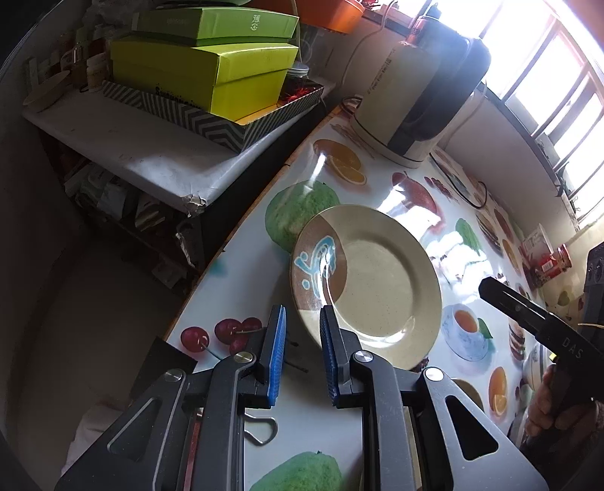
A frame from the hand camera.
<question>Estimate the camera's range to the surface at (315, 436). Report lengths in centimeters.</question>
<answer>roughly 12.3 cm</answer>
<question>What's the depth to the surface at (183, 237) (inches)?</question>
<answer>roughly 16.9 in</answer>
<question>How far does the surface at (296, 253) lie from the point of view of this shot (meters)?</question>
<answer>roughly 0.163 m</answer>
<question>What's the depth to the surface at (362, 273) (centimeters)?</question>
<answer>roughly 18.7 cm</answer>
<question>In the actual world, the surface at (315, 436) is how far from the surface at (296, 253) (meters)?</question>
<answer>roughly 0.133 m</answer>
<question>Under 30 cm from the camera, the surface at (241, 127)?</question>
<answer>yep</answer>
